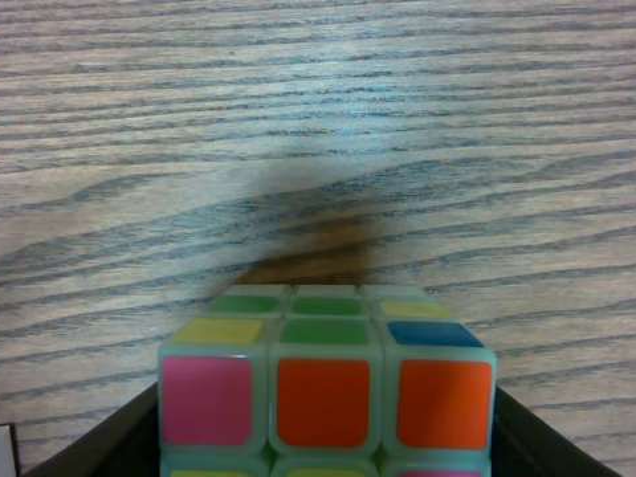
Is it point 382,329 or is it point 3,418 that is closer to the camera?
point 382,329

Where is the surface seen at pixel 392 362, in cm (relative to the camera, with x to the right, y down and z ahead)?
(1.2, 2.0, 6.9)

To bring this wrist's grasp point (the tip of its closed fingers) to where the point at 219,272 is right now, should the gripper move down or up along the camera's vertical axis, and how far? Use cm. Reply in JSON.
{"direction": "up", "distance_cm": 2.5}

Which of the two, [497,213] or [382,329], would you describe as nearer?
[382,329]

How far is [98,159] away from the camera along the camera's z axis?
12.2 cm

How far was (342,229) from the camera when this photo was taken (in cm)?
12.3

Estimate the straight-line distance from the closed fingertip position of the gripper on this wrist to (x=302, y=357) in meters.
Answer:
0.030

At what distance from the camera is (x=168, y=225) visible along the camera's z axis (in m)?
0.123

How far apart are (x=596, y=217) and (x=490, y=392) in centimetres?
8.0

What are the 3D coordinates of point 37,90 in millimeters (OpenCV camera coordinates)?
(-80, -42, 121)

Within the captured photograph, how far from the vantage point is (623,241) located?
0.402 feet

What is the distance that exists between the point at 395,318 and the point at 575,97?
8.7 cm

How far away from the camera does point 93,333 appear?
0.126 meters

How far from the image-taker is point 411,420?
7.0cm

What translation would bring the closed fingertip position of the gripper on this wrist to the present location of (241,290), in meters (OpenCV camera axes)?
(-0.020, -0.021, 0.020)

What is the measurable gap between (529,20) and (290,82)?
0.069 metres

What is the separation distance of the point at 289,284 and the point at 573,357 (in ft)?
0.281

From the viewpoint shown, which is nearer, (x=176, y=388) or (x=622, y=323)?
(x=176, y=388)

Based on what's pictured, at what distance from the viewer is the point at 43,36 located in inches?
4.71

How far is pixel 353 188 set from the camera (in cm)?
12.2

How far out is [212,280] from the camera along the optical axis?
12.4cm

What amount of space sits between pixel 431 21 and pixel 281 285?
0.085m

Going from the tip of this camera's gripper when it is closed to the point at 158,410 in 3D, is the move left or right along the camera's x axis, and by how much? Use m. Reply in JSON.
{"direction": "left", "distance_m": 0.027}

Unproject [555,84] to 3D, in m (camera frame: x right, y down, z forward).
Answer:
(0.067, -0.043, 0.120)

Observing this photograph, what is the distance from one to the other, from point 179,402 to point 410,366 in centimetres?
3.8
